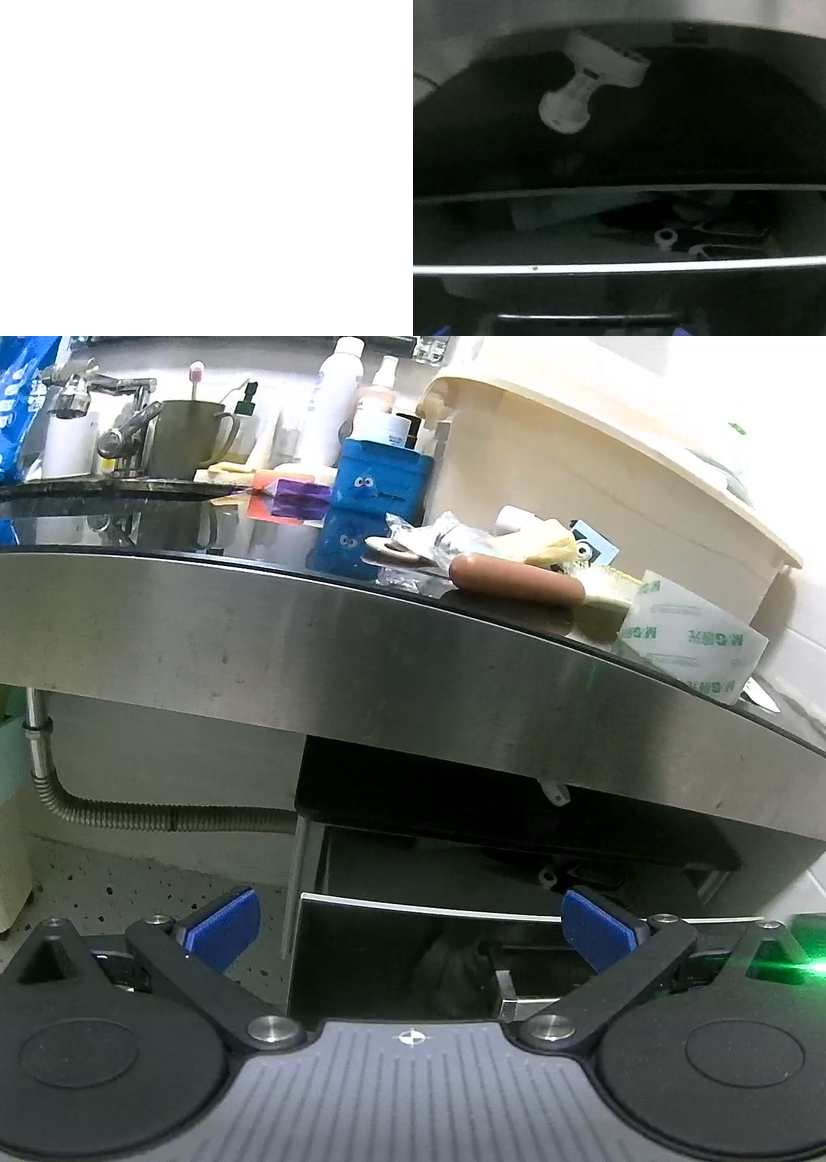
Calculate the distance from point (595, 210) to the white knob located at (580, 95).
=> Around 11.2 centimetres, point to point.
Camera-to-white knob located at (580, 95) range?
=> Its depth is about 33.0 centimetres.
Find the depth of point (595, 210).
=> 35.7 centimetres or so.
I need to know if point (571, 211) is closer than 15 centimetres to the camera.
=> No.
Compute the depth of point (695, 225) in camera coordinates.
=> About 35.1 centimetres from the camera.
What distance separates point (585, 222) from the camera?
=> 35.6 centimetres, roughly.
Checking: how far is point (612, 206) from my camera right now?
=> The depth is 36.0 centimetres.
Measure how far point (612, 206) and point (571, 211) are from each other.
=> 4.1 centimetres or so.
